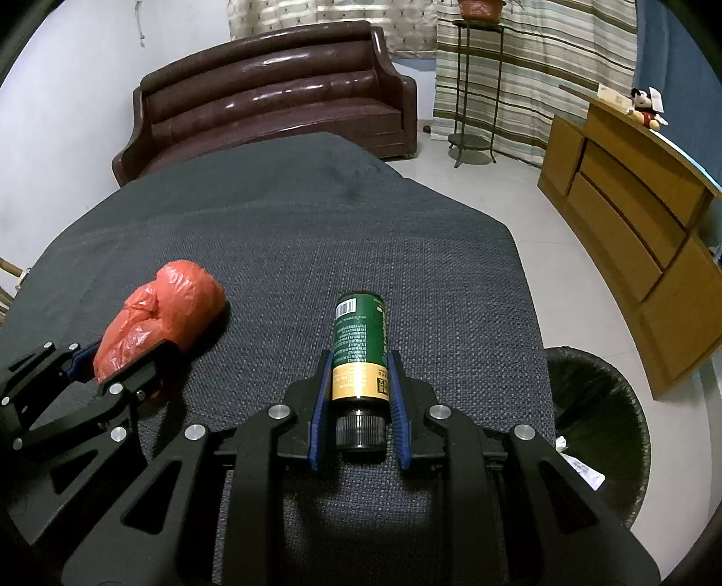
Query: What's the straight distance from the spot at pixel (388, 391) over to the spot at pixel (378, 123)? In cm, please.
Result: 157.1 cm
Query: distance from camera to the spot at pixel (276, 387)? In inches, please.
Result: 4.7 in
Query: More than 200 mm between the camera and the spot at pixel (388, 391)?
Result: no
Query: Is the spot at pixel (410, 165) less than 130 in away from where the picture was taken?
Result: yes
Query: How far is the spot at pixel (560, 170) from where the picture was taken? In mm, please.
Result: 1039 mm
